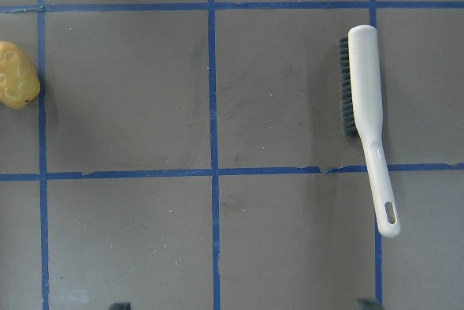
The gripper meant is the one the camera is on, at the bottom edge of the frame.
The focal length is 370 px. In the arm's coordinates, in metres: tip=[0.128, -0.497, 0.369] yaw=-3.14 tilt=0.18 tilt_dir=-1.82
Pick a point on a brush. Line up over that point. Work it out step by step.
Brush: pixel (369, 121)
Going straight down, the gripper lands at: (213, 234)
Offset right in the image ≈ 0.202 m
Offset up in the image ≈ 0.146 m
Image right, in the arm's axes = (cos(yaw), sin(yaw)) = (cos(-3.14), sin(-3.14)) = (-1.000, -0.002)
Image up, in the arm's axes = (-sin(yaw), cos(yaw)) = (0.002, -1.000)
Move = offset right × image right + offset up × image up = 0.202 × (-1.000, -0.002) + 0.146 × (0.002, -1.000) = (-0.202, -0.146) m
New position = tip + move = (0.128, -0.497) + (-0.202, -0.146) = (-0.074, -0.643) m
Length of the move = √((-0.202)² + (-0.146)²) = 0.249 m
Lined up to begin with (within 0.02 m)? 0.249 ≥ 0.02, so no
